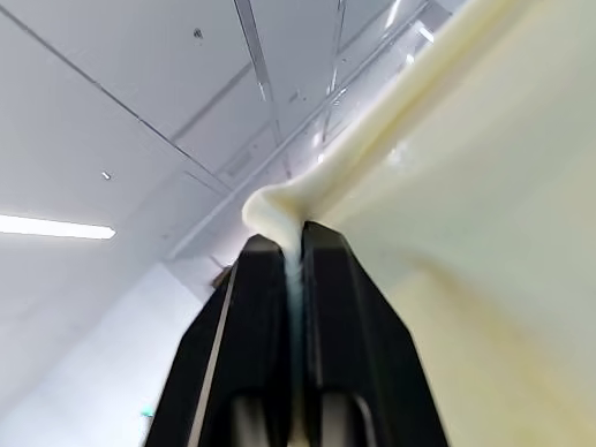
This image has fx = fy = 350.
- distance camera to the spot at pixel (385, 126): 10.1 centimeters
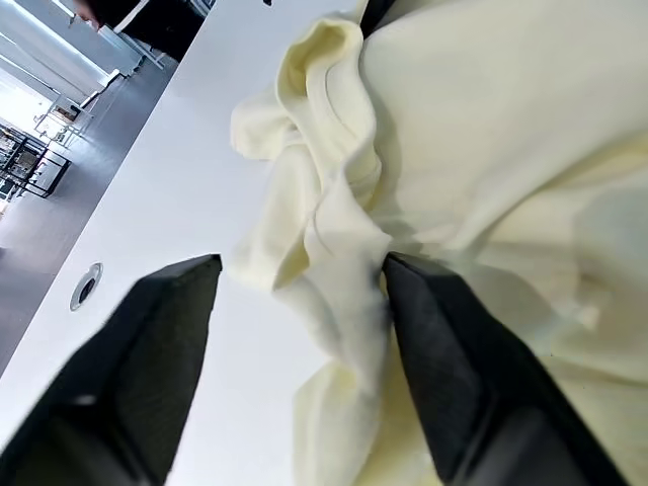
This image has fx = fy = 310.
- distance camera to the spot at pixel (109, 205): 46.3 centimeters
